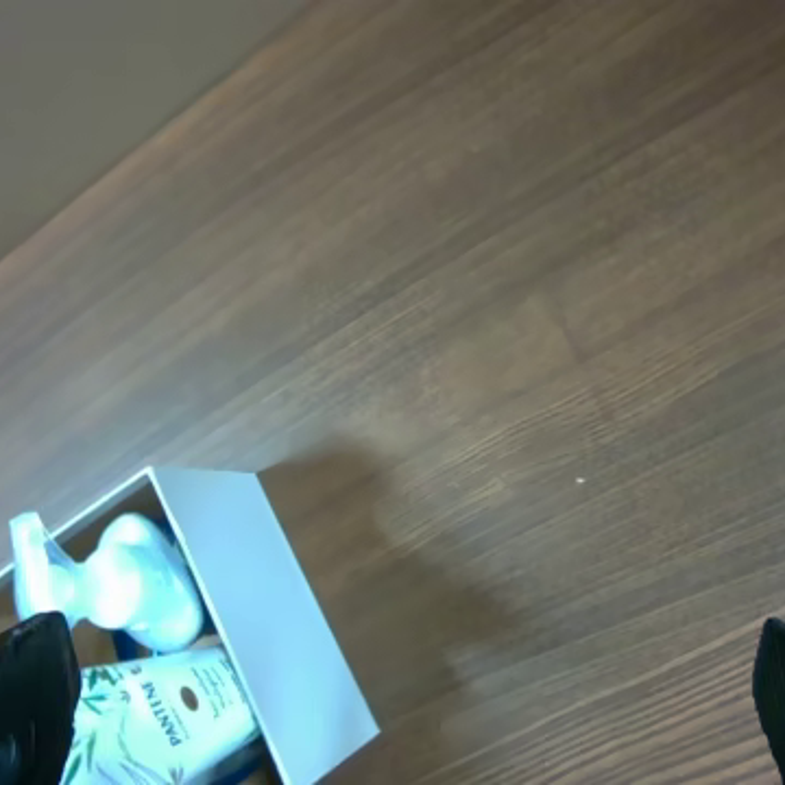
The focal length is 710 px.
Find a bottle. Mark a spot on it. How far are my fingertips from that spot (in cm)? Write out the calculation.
Where the fingertips would meet: pixel (432, 649), depth ≈ 9.5 cm
Bottle: pixel (127, 589), depth ≈ 35.3 cm
Ahead = object depth - fingertip depth = 35.3 - 9.5 = 25.8 cm
Right of the fingertips ≈ -15.3 cm
Down from the fingertips ≈ 6.5 cm
Distance = √(ahead² + right² + down²) = √(25.8² + (-15.3)² + 6.5²) = 30.7 cm
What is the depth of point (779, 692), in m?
0.09
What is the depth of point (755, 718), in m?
0.36
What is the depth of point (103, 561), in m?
0.35
